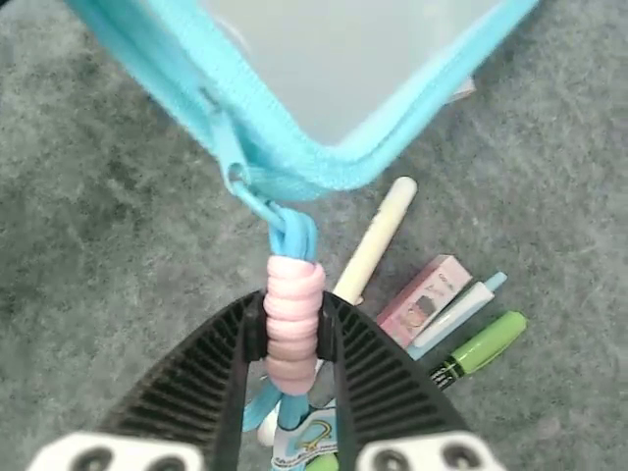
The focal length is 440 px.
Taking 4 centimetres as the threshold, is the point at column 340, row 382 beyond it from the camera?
Yes.

